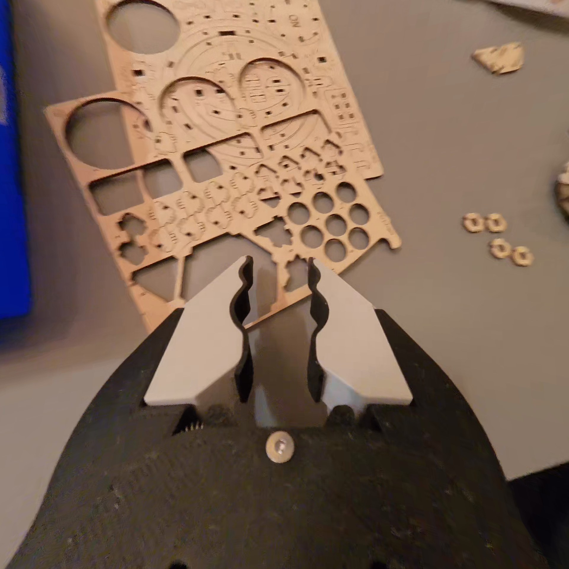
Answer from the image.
(1) What's the camera's distance to the grey table seen at (446, 154)?
1: 0.05 meters
2: 0.08 meters
3: 0.13 meters
4: 0.21 meters
Solution: 4
(2) What's the camera's distance to point (527, 359)?
1: 0.19 meters
2: 0.10 meters
3: 0.13 meters
Solution: 1
(3) What's the camera's distance to point (537, 153)?
1: 0.15 meters
2: 0.23 meters
3: 0.37 meters
4: 0.59 meters
Solution: 2
(4) What's the camera's distance to point (478, 134)?
1: 0.13 meters
2: 0.38 meters
3: 0.22 meters
Solution: 3
(5) What's the camera's distance to point (253, 107)?
1: 0.36 meters
2: 0.19 meters
3: 0.71 meters
Solution: 2
